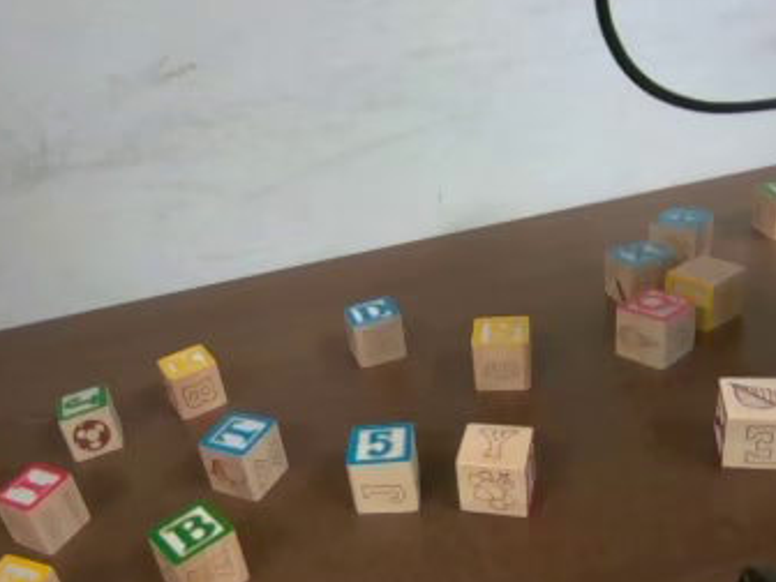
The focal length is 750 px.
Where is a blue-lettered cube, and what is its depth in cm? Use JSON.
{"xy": [243, 451], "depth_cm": 36.6}
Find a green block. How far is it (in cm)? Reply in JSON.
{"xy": [197, 530], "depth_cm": 32.4}
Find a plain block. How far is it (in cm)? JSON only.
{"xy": [760, 419], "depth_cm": 31.5}
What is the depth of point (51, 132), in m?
0.555
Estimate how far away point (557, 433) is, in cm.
38.0
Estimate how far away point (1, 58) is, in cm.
52.8
